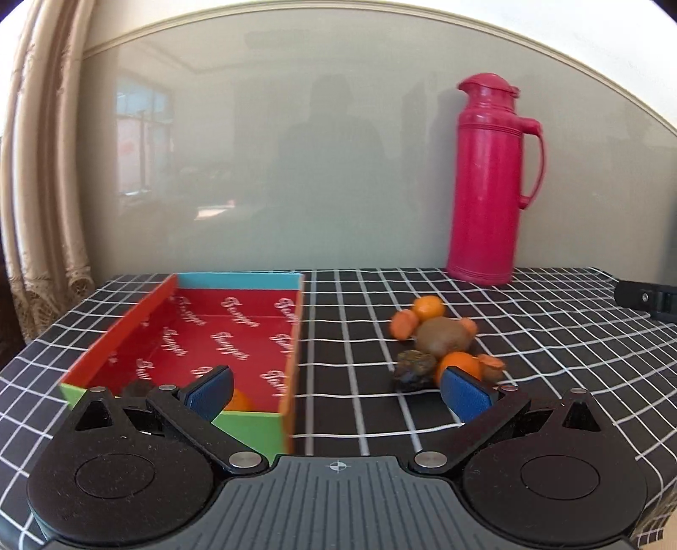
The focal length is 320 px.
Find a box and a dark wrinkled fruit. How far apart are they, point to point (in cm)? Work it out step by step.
Box: pixel (201, 321), depth ≈ 37.0 cm
Dark wrinkled fruit: pixel (414, 371), depth ≈ 25.2 cm
Difference across the image ≈ 23.8 cm
Depth difference = 37.0 - 25.2 = 11.8 cm
Total distance = √(difference across the image² + depth difference²) = √(23.8² + 11.8²) = 26.6 cm
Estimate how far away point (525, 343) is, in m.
0.33
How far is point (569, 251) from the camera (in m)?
0.64
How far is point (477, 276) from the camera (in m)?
0.52
